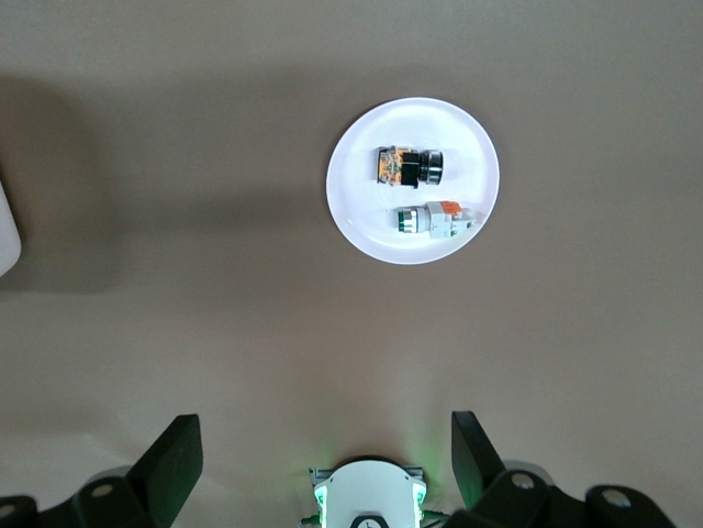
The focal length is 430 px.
point (391, 449) minus point (169, 309) depth ... 0.13 m.
point (322, 119) camera distance ... 0.44 m.
distance point (422, 21) to point (169, 309) ... 0.45 m.
point (492, 109) depth ... 0.43 m.
point (422, 21) z-depth ... 0.40 m.
point (514, 251) z distance from camera ... 0.51 m.
point (643, 363) camera range ... 0.59 m.
point (391, 449)–point (514, 251) distance ... 0.38 m.
